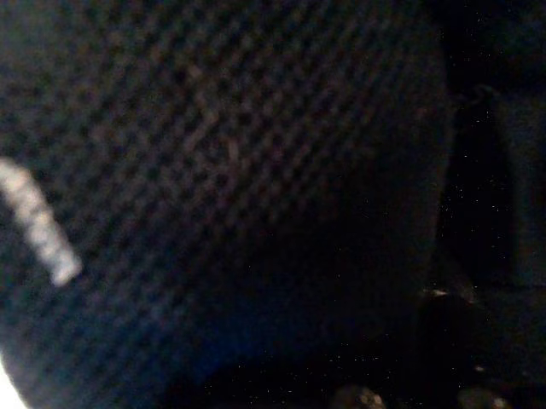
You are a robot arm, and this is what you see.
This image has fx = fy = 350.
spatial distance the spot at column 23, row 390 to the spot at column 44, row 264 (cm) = 2.7
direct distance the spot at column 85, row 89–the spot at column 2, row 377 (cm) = 7.6
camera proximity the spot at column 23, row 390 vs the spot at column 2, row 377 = spot at column 23, row 390
